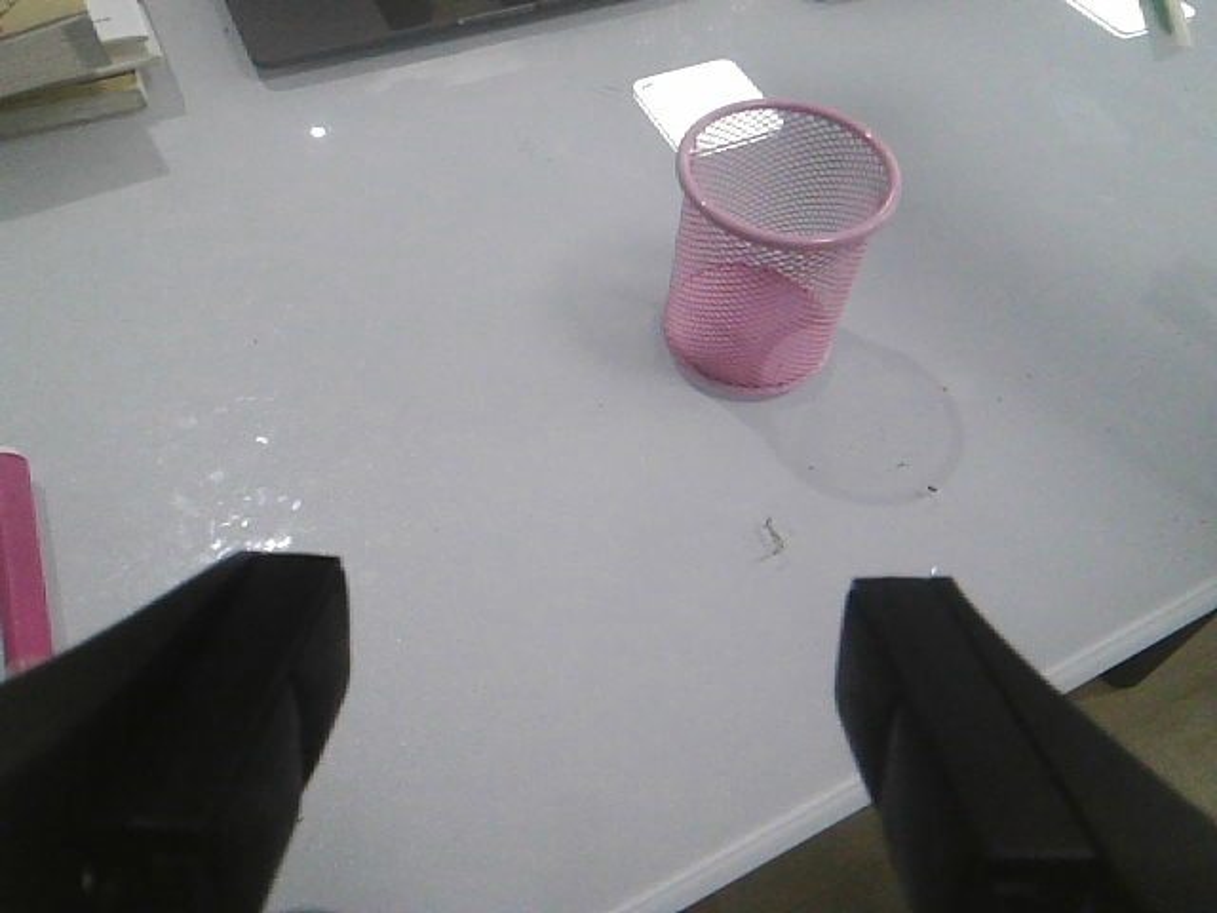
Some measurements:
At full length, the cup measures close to 12.7 centimeters.
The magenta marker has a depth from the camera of 35.2 centimeters.
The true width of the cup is 7.7 centimeters.
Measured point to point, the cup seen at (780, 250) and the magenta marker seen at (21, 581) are 31.1 centimeters apart.
